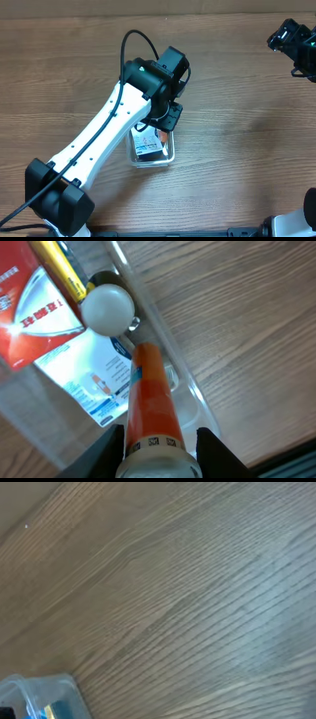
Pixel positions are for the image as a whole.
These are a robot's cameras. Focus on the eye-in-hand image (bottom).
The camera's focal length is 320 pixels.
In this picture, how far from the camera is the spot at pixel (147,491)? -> approx. 16.9 inches
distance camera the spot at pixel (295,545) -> approx. 13.6 inches
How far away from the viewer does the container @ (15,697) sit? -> approx. 16.9 inches
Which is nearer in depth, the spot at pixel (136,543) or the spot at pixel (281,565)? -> the spot at pixel (281,565)
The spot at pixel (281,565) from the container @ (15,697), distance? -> approx. 15.0 inches
